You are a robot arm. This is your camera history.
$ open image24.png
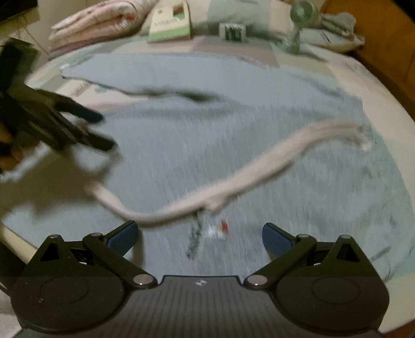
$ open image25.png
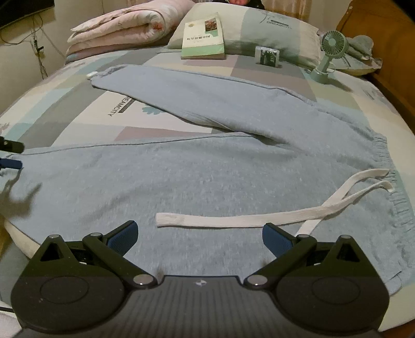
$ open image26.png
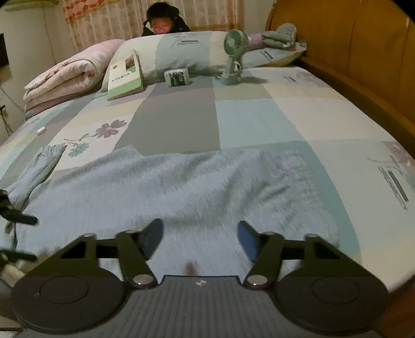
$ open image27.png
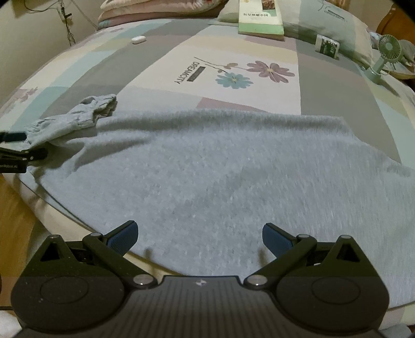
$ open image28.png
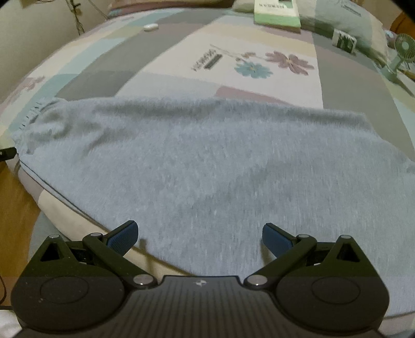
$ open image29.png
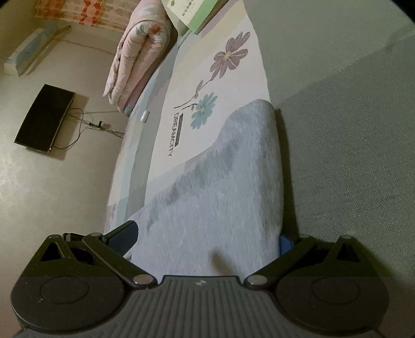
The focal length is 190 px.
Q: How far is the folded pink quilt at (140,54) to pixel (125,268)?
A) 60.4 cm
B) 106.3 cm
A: B
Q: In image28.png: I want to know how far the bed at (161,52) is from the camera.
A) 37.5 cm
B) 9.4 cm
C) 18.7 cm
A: A
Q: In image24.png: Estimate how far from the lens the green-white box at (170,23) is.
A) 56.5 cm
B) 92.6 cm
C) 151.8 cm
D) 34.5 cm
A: A
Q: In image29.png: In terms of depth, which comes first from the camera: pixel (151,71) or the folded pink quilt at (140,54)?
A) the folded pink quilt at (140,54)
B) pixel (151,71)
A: A
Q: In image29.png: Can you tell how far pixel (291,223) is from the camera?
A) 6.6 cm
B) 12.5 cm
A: B
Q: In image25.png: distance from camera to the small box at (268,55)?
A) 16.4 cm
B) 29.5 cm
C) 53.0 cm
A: C
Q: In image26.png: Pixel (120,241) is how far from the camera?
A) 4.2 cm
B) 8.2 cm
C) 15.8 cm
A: B
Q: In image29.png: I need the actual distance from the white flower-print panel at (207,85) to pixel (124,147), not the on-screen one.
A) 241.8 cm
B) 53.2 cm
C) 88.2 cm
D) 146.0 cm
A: C
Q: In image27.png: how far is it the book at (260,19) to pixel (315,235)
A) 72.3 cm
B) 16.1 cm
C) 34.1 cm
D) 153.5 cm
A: A
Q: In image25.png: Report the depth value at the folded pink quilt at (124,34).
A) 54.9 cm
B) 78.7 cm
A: B
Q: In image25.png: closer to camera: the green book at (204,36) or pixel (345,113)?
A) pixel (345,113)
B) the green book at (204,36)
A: A
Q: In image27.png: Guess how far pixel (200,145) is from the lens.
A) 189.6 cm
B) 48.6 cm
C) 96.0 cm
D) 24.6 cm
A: D
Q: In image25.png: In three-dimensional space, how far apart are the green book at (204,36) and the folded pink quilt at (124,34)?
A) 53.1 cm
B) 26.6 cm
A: A
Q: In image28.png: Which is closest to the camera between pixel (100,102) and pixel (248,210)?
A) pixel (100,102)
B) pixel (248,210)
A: B
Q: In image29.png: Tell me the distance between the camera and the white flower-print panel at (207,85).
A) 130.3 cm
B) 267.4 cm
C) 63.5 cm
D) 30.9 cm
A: D
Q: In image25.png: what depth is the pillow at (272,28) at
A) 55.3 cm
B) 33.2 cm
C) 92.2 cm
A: A
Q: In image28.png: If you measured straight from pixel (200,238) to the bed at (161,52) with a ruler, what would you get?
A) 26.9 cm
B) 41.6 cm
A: B
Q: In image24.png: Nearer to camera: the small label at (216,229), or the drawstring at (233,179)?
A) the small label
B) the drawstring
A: A
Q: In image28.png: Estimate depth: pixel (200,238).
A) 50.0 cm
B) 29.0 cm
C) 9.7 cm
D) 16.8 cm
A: D
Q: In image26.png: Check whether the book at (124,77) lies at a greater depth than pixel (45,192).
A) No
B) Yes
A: B
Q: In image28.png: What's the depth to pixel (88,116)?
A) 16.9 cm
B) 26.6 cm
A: B
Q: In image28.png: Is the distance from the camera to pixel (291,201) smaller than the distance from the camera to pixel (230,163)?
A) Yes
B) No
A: A
